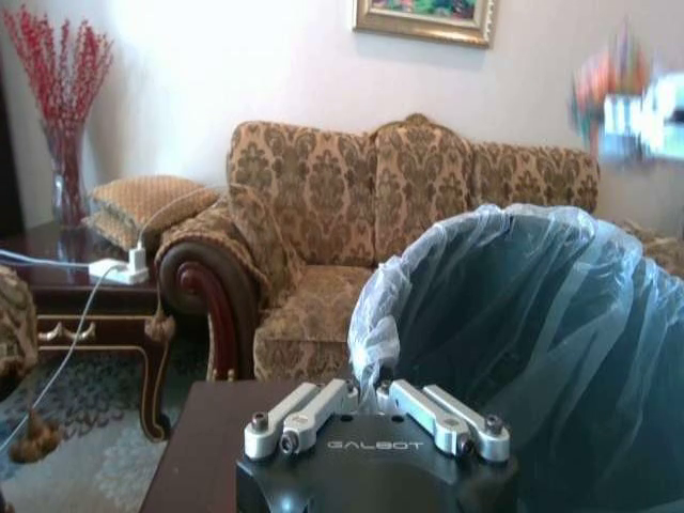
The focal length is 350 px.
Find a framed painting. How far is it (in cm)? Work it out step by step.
Pixel: (464, 21)
Edges: (354, 23), (493, 23)
Size in the image = 493 - 354 = 139 px
Real size ≈ 83.4 cm
Distance = focal length * real size / size in the image = 350 * 83.4 / 139 = 210.0 cm
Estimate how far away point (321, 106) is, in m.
2.02
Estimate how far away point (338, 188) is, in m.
1.79
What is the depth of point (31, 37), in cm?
158.7
